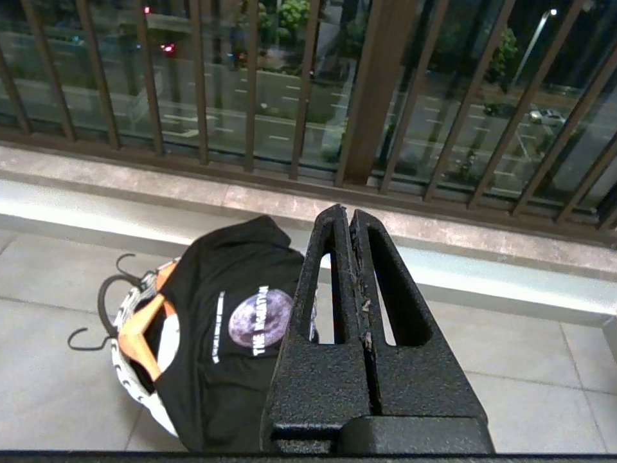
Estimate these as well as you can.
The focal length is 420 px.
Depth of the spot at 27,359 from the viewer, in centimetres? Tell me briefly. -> 106 cm, roughly.
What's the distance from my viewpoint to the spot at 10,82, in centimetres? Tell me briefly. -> About 106 cm from the camera.
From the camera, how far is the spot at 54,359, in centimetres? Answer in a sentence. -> That's 107 cm.
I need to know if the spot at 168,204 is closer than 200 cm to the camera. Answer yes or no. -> Yes.
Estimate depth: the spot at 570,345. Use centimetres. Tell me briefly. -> Roughly 125 cm from the viewpoint.
